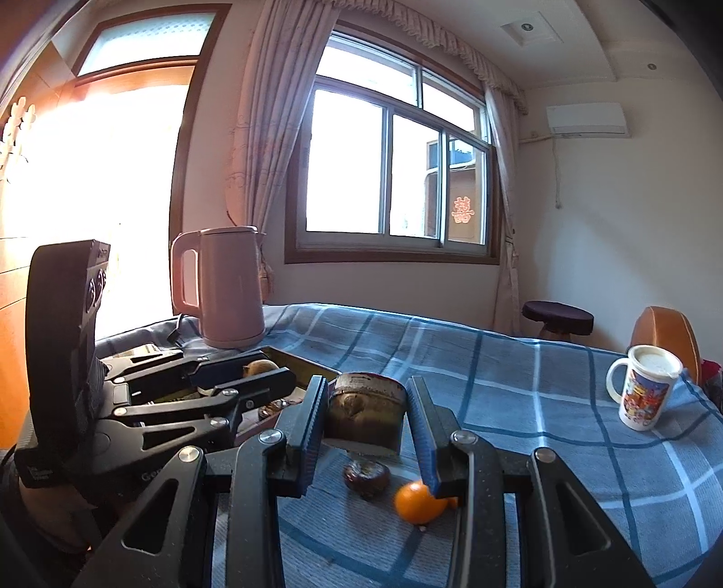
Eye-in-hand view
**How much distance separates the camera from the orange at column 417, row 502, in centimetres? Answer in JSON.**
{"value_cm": 16.1}

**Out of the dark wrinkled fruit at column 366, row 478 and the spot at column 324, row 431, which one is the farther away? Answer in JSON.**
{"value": "dark wrinkled fruit at column 366, row 478"}

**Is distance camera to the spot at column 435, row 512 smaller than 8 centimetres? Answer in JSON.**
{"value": false}

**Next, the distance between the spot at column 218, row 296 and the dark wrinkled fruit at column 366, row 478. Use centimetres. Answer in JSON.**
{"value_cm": 42.6}

